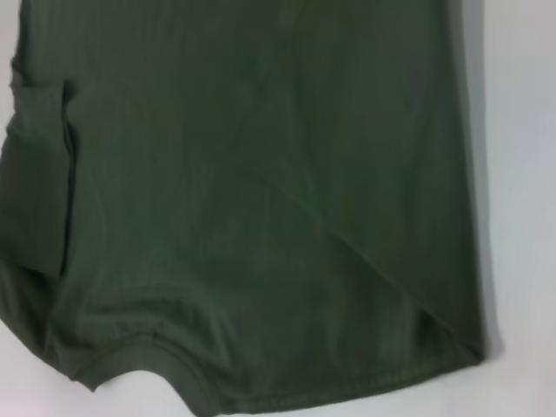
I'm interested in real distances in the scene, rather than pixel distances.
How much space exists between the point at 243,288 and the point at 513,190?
6.66 inches

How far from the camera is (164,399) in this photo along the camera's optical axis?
14.90 inches

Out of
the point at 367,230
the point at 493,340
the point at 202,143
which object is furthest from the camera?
the point at 202,143

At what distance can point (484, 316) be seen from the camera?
0.236 meters

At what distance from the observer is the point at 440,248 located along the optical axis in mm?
249

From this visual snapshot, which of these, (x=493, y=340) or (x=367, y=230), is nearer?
(x=493, y=340)

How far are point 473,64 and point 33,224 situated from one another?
1.435 ft

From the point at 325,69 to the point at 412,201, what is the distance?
0.320 ft

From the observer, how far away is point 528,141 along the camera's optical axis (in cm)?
23.0

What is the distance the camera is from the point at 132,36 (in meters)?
0.451

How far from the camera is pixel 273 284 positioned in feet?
1.031

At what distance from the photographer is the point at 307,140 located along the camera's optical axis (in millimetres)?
309

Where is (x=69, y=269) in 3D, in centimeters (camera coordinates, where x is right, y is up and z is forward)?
(-19.0, -5.4, 47.4)

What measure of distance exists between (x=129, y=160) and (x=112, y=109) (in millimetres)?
56

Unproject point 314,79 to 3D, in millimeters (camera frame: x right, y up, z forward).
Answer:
(19, 76, 309)

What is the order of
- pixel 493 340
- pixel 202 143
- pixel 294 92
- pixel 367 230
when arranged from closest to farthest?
pixel 493 340 < pixel 367 230 < pixel 294 92 < pixel 202 143

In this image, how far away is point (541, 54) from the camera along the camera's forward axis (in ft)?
0.757

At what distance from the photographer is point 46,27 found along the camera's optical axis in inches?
22.10

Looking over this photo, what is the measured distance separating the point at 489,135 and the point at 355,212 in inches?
3.01

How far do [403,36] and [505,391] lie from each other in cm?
17.6

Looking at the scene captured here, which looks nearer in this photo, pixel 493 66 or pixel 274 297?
pixel 493 66

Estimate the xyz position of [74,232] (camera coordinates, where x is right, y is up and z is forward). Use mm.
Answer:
(-187, -20, 475)

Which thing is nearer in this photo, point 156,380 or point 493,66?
point 493,66
